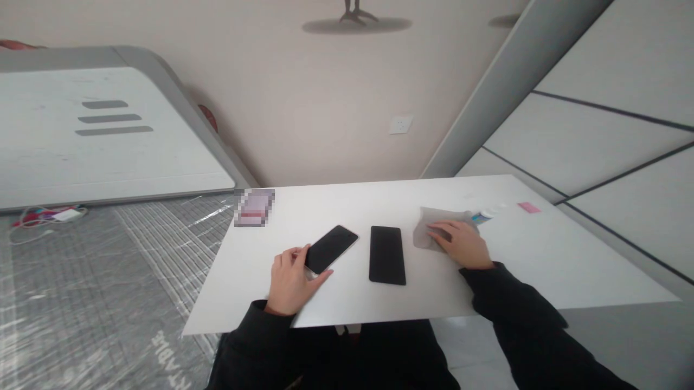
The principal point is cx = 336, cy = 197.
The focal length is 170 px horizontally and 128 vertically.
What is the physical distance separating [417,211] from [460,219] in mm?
103

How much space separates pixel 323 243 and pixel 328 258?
0.144ft

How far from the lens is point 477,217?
41.2cm

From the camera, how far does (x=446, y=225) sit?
397 mm

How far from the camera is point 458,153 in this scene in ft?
2.57

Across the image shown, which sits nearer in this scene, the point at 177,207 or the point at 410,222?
the point at 410,222

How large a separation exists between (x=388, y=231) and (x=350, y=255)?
0.390 ft

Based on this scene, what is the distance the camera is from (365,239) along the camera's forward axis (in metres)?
0.41

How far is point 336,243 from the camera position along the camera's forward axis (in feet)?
1.35

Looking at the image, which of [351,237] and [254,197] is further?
[254,197]

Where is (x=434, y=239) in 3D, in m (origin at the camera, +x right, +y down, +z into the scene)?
(0.234, 0.132, 0.409)

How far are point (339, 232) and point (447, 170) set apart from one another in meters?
0.75

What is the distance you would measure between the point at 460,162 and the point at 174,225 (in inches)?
49.94

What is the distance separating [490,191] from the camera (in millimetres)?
520

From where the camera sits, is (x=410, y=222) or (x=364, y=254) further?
(x=410, y=222)

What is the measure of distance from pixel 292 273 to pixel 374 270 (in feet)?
0.55

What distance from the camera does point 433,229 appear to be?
0.42 meters

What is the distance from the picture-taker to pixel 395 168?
95.1 centimetres

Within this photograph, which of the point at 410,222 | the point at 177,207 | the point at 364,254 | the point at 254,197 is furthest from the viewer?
the point at 177,207

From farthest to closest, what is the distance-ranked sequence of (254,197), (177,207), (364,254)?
(177,207)
(254,197)
(364,254)

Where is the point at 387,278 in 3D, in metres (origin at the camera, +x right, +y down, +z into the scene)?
(0.104, 0.218, 0.349)

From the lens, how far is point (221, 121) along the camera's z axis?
0.66 meters

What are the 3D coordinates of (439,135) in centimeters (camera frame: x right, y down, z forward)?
(49.2, -39.7, 82.0)
